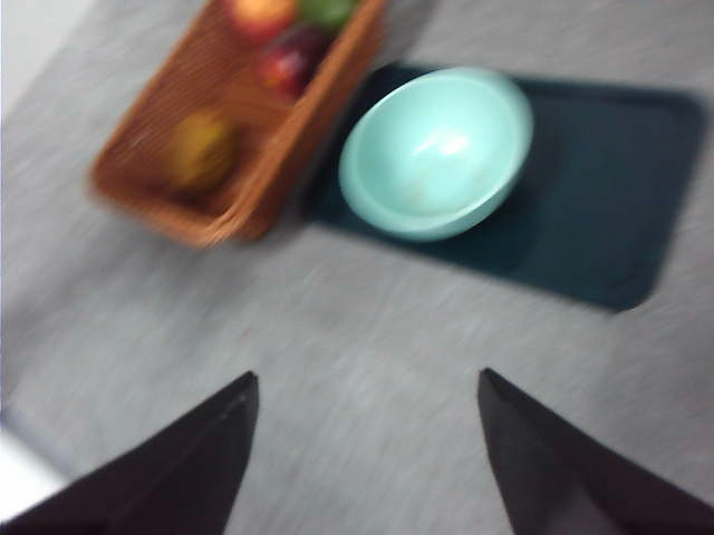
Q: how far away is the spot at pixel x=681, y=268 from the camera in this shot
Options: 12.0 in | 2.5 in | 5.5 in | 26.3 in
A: 12.0 in
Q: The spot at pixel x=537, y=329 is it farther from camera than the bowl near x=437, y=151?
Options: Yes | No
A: No
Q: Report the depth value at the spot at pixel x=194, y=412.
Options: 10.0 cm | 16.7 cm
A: 10.0 cm
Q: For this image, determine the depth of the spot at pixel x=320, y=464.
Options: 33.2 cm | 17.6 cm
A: 33.2 cm
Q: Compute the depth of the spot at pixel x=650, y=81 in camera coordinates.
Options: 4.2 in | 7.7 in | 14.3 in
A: 14.3 in
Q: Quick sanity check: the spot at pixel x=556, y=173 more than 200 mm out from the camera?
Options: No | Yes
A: Yes
